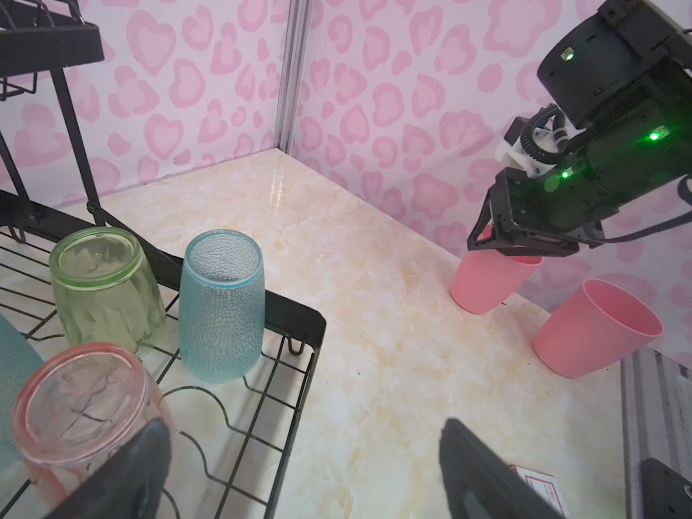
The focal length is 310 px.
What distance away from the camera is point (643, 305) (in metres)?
0.410

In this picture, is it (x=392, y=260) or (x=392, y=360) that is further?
(x=392, y=260)

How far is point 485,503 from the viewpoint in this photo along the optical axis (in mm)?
78

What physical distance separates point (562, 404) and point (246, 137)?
26.83 inches

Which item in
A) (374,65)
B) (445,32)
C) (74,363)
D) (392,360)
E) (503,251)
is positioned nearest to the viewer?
(74,363)

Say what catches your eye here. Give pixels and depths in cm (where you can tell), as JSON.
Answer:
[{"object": "upright opaque pink cup", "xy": [490, 281], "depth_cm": 43.1}, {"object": "black wire dish rack", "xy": [302, 314]}]

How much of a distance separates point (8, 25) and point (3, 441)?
0.862 ft

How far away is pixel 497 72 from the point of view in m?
0.500

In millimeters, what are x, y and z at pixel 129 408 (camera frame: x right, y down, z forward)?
(-120, 77, 152)

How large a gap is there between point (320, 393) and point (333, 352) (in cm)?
5.1

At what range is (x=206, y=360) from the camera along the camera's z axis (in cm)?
23.9

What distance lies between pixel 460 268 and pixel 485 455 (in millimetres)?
408

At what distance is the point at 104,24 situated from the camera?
364mm

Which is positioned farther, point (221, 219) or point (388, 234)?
point (388, 234)

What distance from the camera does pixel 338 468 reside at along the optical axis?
0.270 meters

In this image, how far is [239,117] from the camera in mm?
616

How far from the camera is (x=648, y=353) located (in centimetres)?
52.6

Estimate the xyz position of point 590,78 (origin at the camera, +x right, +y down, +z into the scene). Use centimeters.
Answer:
(18.1, -12.8, 26.1)
